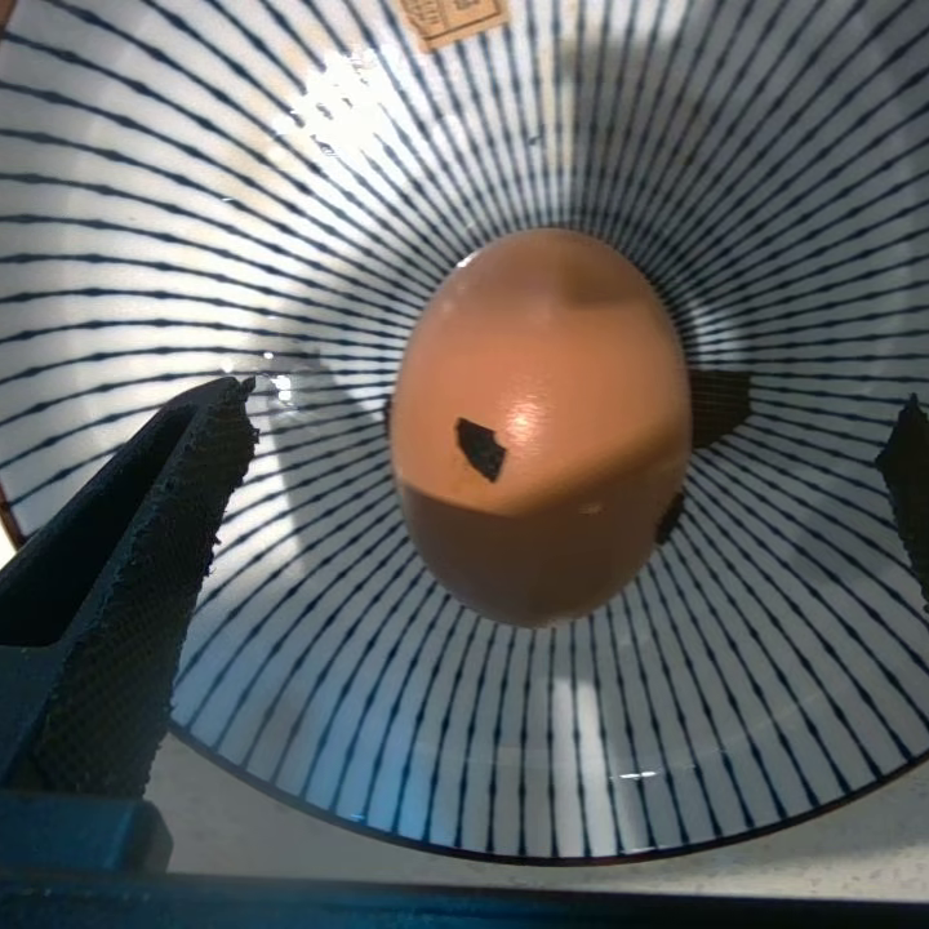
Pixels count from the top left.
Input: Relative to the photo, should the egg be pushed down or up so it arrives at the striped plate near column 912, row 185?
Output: up
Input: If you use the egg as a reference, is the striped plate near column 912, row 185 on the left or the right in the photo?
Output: right
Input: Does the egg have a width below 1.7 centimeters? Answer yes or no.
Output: no
